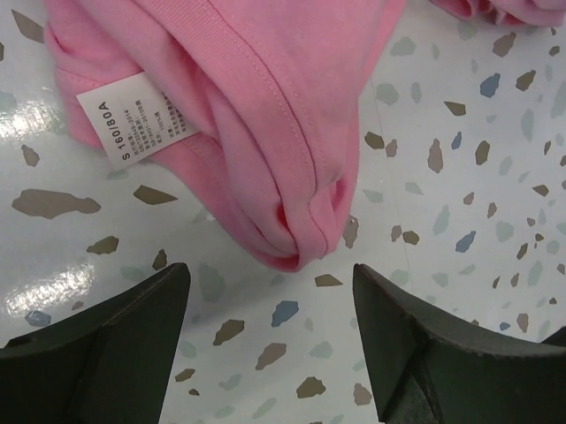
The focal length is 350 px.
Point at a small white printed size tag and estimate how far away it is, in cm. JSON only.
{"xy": [134, 119], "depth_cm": 13.7}
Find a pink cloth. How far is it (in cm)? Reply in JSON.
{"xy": [268, 77], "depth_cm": 12.0}
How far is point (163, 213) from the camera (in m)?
0.16
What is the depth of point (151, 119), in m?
0.14
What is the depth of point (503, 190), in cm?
23.9
